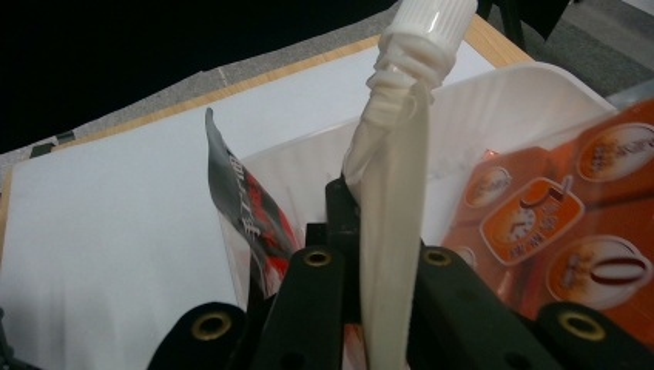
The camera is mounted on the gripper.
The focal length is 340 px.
[INFO] the flat white pouch at column 394, row 208 depth estimate (mm): 68
[INFO] viewer distance to point column 472, row 141 (mm): 275
[INFO] nearer to lens (the screw cap at column 429, row 17 / the orange snack packet at column 556, row 224): screw cap
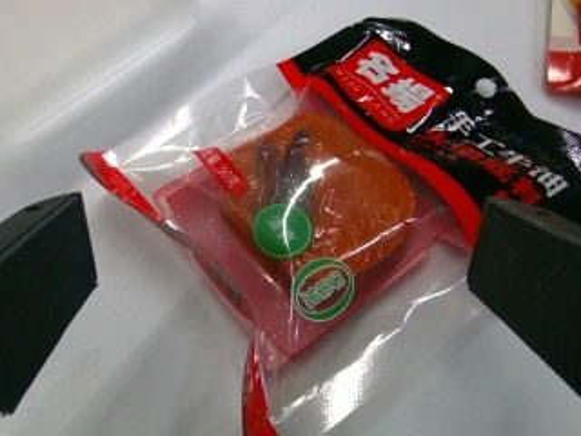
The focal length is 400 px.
[INFO] point column 551, row 115 depth estimate (mm): 168
[INFO] viewer distance to the black-and-red packet at column 342, row 195 (mm): 123
[INFO] nearer to lens (point column 411, row 293 / point column 37, row 206): point column 37, row 206
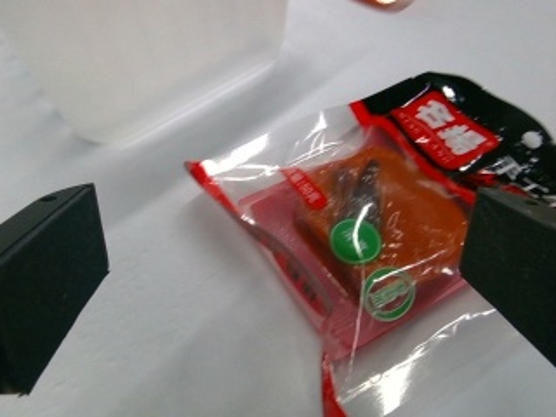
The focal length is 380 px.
[INFO] point column 292, row 306 depth estimate (mm): 142
[INFO] viewer distance to the snack pack at column 376, row 218 (mm): 136
[INFO] nearer to lens (point column 546, row 397 / the container at column 141, row 61): point column 546, row 397
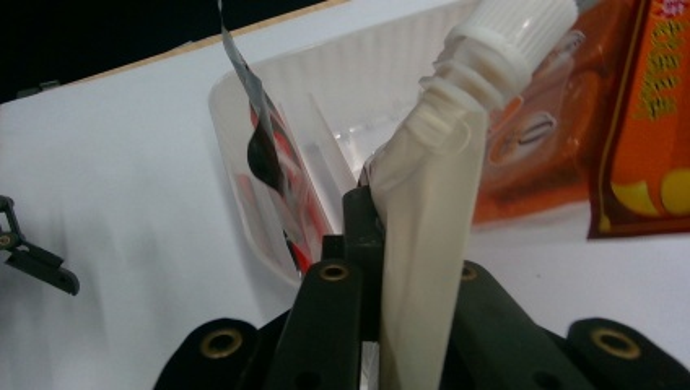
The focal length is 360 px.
[INFO] point column 179, row 57 depth estimate (mm): 381
[INFO] viewer distance to point column 155, row 169 (mm): 309
[INFO] nearer to lens (point column 59, row 260 / point column 101, row 234): point column 59, row 260
